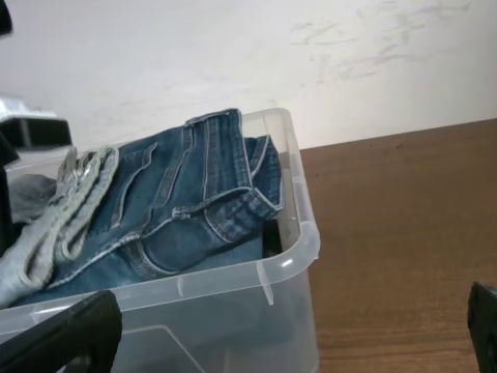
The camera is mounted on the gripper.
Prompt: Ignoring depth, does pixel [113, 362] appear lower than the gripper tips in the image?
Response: yes

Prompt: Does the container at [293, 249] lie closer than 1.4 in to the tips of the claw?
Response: no

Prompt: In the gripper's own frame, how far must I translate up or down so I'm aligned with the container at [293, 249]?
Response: down by 1.3 in

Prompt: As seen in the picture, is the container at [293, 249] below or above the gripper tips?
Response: above

